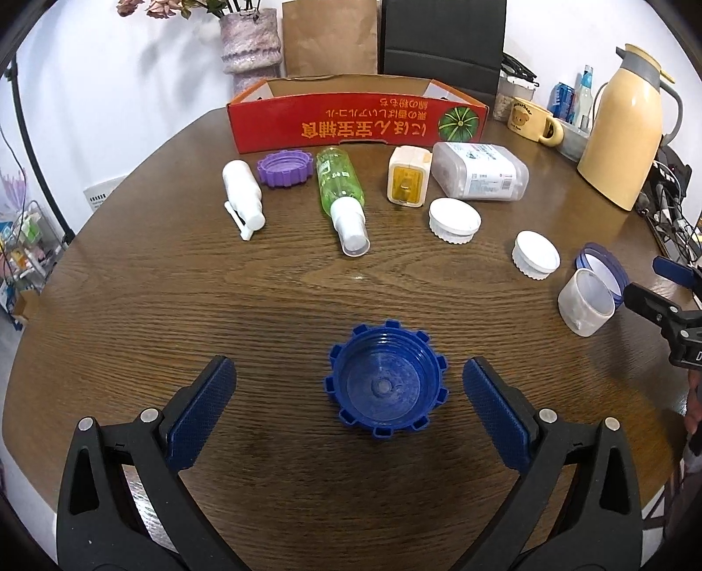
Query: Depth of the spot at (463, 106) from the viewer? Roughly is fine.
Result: 26 cm
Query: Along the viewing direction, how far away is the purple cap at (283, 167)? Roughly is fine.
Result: 23 cm
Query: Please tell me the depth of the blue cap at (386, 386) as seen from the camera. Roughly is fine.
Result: 12 cm
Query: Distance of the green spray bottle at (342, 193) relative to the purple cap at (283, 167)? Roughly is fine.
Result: 9 cm
